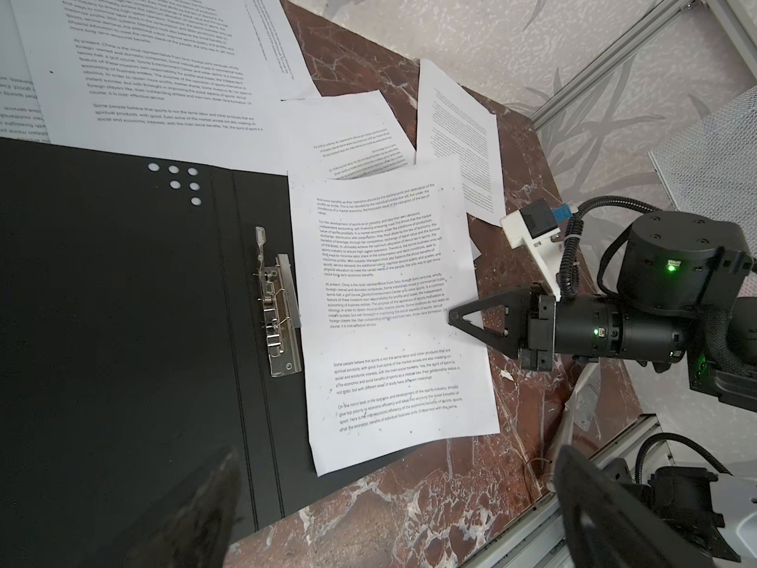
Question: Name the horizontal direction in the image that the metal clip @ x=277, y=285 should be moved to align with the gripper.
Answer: right

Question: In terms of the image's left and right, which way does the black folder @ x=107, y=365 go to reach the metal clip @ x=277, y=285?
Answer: right

